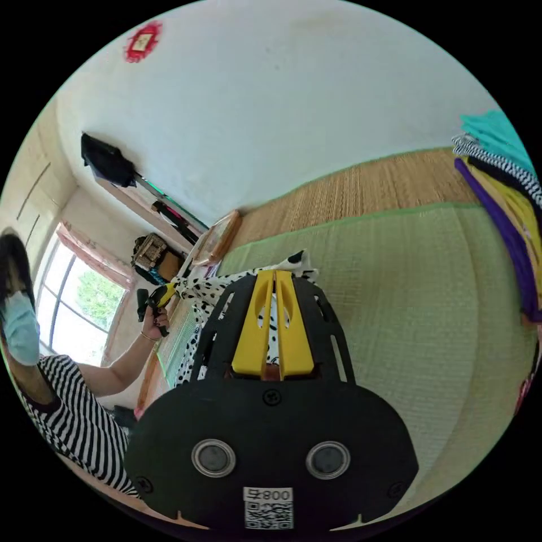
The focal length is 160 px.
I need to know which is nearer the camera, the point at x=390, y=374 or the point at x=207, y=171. point at x=390, y=374
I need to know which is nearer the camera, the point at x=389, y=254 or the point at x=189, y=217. point at x=389, y=254
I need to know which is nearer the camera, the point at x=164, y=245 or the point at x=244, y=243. point at x=244, y=243
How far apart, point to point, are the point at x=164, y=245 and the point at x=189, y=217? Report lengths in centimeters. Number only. 118.3
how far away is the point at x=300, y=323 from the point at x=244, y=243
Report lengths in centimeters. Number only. 66.6
